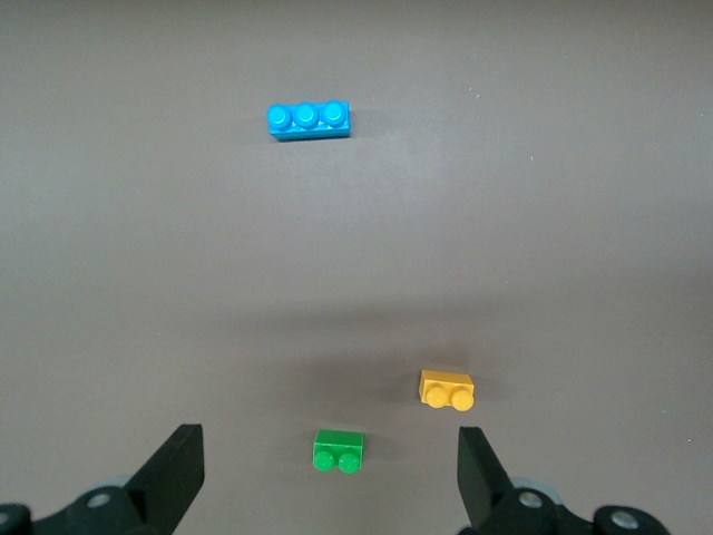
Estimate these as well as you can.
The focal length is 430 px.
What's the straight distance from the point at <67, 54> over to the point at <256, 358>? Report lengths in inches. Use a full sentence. Measured point to point, the point at <67, 54> and the point at <256, 358> are 17.5 inches apart.
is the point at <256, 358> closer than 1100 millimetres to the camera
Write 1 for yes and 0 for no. 1
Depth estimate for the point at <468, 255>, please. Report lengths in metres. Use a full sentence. The distance from the camera to the point at <468, 255> is 0.549 metres.
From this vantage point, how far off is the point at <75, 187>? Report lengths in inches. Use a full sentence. The depth of the point at <75, 187> is 21.6 inches.
